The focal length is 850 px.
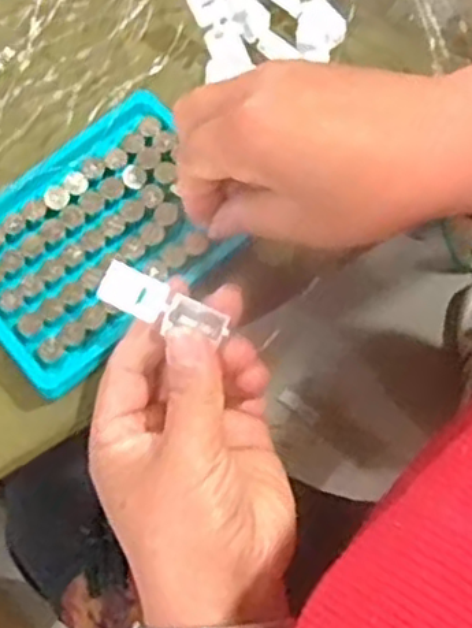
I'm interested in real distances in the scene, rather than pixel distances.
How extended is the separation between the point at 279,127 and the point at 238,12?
0.552 feet

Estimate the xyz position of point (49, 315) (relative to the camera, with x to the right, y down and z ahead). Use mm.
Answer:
(-84, 1, 385)

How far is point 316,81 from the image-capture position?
32.5cm

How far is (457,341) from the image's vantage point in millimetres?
1086

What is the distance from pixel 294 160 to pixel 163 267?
0.09m

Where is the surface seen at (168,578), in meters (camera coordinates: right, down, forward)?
(-0.026, 0.102, 0.327)

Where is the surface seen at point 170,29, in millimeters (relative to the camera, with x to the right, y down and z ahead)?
(-36, -157, 470)

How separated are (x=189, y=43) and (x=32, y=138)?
0.328 feet

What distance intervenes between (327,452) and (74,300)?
2.521 feet

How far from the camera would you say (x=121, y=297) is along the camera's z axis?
358 millimetres

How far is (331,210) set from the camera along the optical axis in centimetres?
33.7

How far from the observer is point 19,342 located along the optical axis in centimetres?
38.5

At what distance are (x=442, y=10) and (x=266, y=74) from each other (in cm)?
18.5

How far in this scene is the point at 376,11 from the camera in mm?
473

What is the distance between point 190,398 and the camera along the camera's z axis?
1.137 feet

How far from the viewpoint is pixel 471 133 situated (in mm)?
319

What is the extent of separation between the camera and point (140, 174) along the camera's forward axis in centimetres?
40.6

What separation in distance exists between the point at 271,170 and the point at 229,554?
0.495 ft
